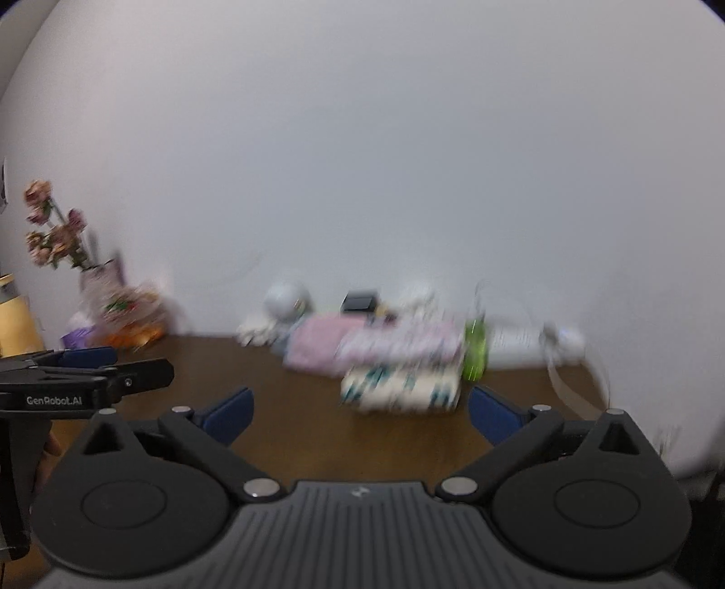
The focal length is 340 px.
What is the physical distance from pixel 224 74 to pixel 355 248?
0.482 metres

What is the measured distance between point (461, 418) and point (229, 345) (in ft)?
1.715

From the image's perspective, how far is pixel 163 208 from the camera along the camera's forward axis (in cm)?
71.0

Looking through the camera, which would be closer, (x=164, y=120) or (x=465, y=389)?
(x=465, y=389)

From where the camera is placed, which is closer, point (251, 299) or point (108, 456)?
point (108, 456)

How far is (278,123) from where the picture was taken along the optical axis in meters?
0.561

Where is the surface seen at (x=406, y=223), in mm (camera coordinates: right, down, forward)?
(73, -151, 572)

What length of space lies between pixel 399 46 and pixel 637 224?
513 mm

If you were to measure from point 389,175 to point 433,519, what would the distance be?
567mm

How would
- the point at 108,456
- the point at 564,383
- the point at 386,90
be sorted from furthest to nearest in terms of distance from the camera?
the point at 386,90, the point at 564,383, the point at 108,456

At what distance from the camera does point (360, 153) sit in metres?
0.546

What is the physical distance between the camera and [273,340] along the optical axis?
0.692 m

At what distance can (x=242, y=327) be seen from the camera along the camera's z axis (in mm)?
738

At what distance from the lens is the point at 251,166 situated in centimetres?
61.0

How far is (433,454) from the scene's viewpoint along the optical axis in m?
0.348

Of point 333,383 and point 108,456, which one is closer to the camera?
point 108,456

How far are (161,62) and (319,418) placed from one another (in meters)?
0.895

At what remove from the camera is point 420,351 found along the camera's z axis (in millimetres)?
397

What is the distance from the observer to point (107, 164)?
71.6cm

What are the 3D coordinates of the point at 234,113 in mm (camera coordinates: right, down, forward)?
(-266, -404, 575)

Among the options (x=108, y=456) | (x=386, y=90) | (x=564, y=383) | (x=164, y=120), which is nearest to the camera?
(x=108, y=456)

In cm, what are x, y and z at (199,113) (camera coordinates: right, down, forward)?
(-36.4, -43.5, 59.4)

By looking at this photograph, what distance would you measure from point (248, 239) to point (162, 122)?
0.398 meters
